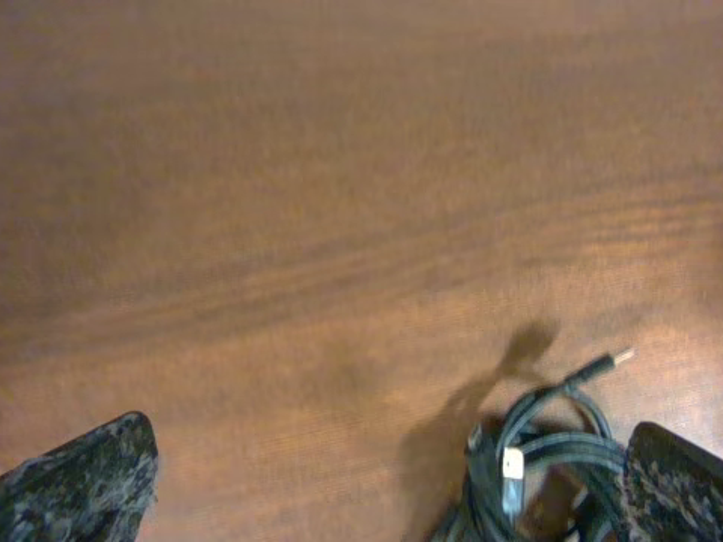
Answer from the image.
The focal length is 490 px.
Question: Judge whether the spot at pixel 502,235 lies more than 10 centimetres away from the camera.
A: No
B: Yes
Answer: B

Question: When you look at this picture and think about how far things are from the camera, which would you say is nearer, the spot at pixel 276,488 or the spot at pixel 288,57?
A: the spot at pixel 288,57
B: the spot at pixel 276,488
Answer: B

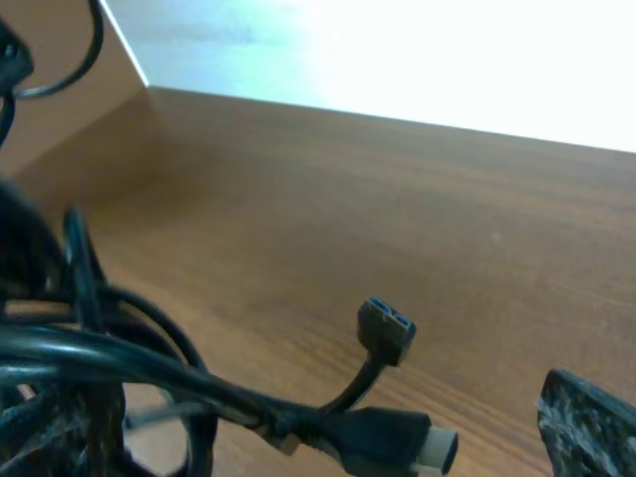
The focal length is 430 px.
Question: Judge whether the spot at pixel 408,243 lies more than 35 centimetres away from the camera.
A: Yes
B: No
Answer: A

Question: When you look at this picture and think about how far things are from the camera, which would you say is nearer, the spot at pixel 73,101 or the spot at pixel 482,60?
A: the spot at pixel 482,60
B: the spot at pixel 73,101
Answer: A

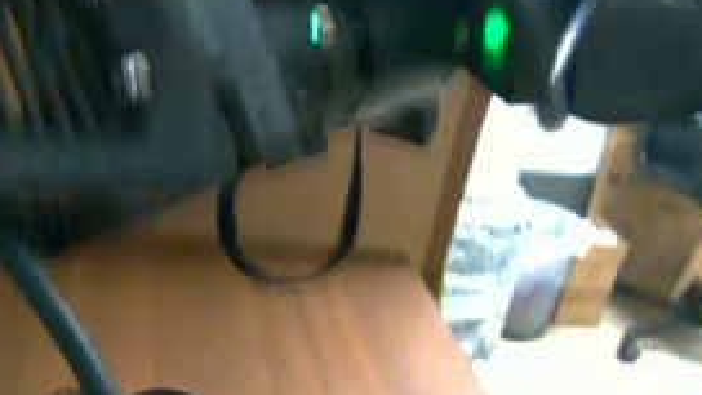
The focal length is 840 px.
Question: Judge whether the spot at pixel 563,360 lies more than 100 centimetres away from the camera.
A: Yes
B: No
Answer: A

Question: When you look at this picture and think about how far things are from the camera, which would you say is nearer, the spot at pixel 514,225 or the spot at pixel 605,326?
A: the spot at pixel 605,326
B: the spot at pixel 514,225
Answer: B

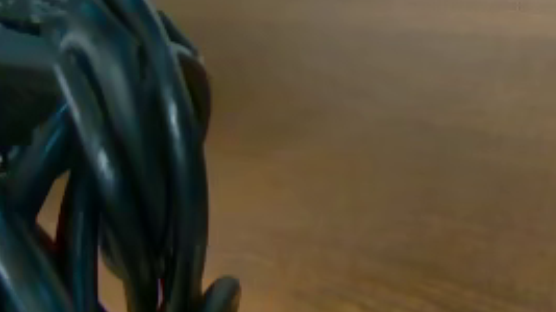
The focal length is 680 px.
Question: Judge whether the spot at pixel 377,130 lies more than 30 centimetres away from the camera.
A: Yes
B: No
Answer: A

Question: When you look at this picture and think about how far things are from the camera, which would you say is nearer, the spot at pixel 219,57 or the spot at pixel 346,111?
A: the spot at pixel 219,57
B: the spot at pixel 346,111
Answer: B

